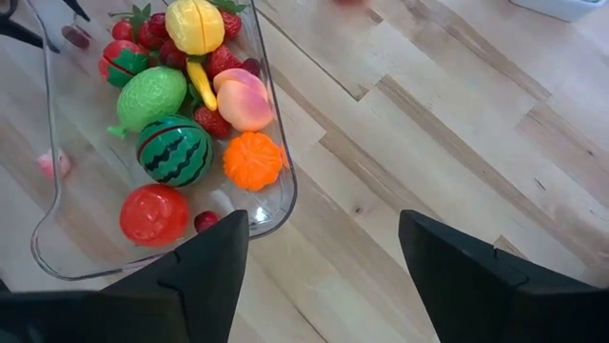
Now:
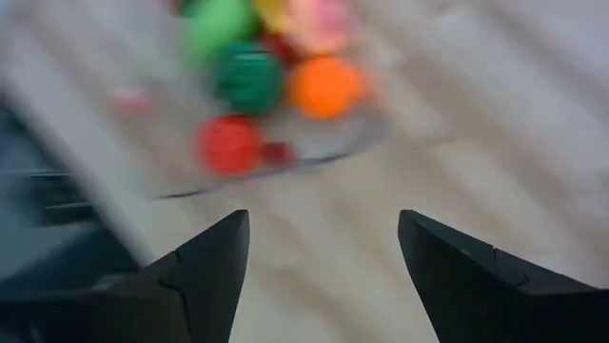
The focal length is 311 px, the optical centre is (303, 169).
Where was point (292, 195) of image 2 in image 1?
hidden
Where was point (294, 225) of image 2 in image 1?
hidden
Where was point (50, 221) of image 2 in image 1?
out of view
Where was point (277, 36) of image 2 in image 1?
[207, 111]
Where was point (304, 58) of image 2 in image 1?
[233, 131]
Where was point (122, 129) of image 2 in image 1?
[40, 196]
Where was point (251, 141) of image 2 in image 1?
[178, 210]
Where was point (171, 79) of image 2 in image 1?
[100, 146]
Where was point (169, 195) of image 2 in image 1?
[89, 267]
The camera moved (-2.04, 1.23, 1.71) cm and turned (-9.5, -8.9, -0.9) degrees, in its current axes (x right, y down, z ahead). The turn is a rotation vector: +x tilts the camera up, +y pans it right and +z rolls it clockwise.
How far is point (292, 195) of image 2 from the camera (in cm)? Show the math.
Match in image 1: hidden, so can't triangulate
Estimated depth ≈ 29.3 cm
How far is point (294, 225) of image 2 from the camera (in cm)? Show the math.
Match in image 1: hidden, so can't triangulate
Estimated depth ≈ 29.2 cm
